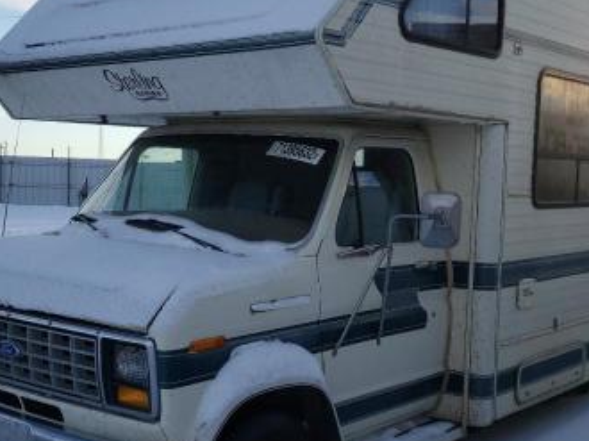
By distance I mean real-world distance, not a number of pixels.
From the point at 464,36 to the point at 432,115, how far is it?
0.55 m

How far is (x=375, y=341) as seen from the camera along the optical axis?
478 cm

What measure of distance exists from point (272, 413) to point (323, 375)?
0.37 meters

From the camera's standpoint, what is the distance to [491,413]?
17.5 ft

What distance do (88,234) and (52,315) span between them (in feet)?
2.87

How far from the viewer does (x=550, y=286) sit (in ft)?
19.2

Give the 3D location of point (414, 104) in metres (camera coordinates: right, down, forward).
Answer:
(0.63, -0.60, 4.57)

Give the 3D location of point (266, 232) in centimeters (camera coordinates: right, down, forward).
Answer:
(-14, 7, 455)

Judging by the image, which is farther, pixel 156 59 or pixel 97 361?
pixel 156 59

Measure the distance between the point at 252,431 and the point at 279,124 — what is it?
177 centimetres

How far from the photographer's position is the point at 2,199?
3239 centimetres

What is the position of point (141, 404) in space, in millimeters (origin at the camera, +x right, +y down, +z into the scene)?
(-649, 782, 3726)

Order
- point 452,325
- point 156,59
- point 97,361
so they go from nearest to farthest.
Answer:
point 97,361 < point 156,59 < point 452,325

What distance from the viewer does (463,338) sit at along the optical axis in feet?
17.4

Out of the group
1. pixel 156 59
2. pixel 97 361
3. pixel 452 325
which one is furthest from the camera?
pixel 452 325

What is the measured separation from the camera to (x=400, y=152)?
16.7 feet

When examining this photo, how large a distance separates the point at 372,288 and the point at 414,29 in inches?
54.4

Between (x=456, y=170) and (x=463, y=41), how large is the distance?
0.78 meters

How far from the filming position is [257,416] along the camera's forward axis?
407 centimetres

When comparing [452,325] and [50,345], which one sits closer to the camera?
[50,345]

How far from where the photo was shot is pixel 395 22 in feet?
14.4

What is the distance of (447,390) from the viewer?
17.6 feet
